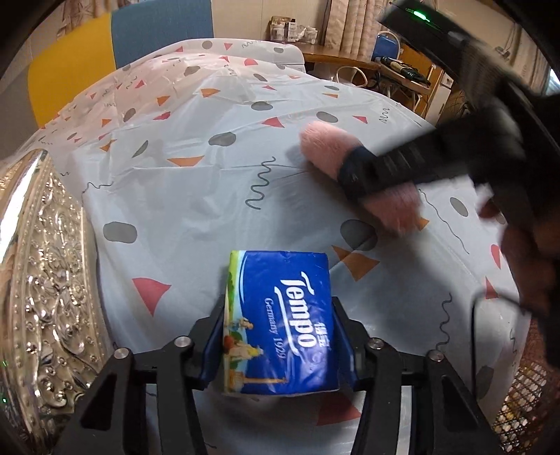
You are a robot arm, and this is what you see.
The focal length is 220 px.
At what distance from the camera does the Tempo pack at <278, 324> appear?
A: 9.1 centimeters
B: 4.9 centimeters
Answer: A
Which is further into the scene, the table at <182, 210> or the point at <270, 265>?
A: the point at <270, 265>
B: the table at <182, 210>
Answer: B
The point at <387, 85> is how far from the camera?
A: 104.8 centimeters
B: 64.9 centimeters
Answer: A
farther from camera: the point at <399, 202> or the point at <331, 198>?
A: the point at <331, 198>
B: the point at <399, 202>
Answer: A
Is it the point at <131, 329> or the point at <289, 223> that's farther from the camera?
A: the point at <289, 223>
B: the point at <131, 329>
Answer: A
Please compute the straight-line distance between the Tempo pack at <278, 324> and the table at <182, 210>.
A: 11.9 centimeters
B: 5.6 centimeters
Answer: A
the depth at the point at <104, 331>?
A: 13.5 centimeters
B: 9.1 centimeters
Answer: B
